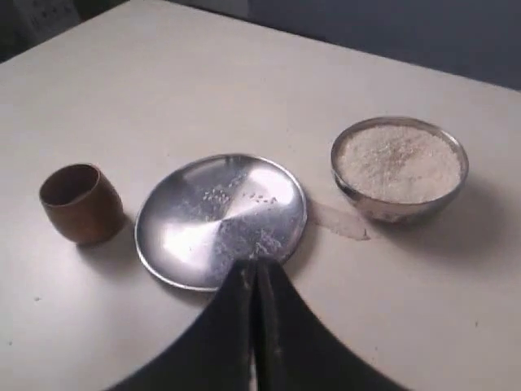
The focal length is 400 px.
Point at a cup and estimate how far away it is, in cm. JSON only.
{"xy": [91, 205], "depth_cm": 42.6}
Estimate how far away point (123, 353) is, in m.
0.38
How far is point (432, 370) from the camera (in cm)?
33.7
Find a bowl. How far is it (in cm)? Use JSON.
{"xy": [377, 209], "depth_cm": 39.6}
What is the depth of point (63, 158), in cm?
60.1
